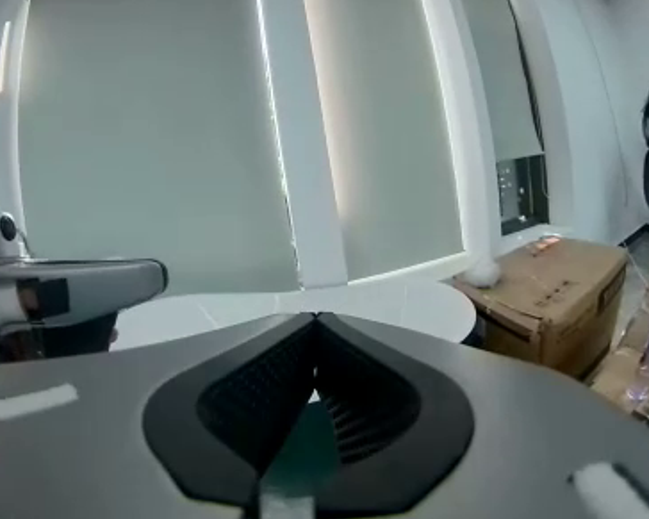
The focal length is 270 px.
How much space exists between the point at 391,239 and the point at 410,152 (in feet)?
1.60

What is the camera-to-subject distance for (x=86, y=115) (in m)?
0.97

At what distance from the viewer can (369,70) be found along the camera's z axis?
114.1cm

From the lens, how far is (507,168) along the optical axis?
162.8cm

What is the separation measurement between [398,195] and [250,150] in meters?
0.80

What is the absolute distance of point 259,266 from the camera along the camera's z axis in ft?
4.48

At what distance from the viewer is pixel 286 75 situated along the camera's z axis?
96.1 cm

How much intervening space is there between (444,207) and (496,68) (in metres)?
1.01

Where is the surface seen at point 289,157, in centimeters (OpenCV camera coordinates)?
(-15.0, -42.8, 107.6)

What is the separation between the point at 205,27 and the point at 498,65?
5.929ft

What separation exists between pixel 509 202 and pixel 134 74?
252.0 cm

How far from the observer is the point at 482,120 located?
112.1cm

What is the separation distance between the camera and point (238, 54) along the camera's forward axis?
101.5 cm

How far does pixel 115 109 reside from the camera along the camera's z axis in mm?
996

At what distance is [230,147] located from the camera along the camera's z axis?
3.806ft

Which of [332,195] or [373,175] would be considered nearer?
[332,195]

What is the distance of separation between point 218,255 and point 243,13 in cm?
126.6

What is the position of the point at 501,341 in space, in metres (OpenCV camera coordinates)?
(0.593, 0.307, 0.846)

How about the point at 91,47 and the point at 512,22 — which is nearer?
the point at 91,47

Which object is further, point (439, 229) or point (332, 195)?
point (439, 229)

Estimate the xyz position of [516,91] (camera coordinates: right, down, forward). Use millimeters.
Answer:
(1319, -1034, 1330)
